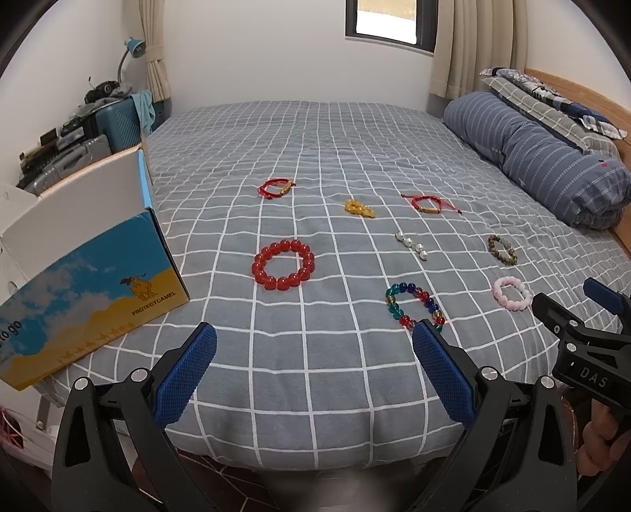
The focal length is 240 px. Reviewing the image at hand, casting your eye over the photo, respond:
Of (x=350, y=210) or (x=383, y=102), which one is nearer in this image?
(x=350, y=210)

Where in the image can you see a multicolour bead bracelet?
(414, 304)

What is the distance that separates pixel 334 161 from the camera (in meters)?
0.556

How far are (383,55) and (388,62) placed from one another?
0.049m

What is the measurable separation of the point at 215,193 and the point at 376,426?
0.420m

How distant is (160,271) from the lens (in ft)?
0.617

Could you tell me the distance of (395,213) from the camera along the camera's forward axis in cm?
35.7

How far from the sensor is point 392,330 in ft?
0.702

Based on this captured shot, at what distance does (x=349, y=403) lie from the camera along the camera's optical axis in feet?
0.551

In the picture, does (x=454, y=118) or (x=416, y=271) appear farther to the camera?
(x=454, y=118)

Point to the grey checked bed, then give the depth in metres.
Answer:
(316, 378), 0.182 metres

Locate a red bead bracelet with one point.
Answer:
[283,265]

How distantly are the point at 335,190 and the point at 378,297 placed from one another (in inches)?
9.11

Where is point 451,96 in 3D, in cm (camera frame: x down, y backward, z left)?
(-83.6, -89.1, -70.9)

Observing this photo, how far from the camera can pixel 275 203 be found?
372 millimetres

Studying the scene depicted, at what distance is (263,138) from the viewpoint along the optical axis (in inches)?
28.59

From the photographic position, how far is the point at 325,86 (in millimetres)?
1013

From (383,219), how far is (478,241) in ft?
0.536

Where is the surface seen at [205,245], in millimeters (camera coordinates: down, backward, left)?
(-16, -291, 140)

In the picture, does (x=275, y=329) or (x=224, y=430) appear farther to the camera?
(x=275, y=329)
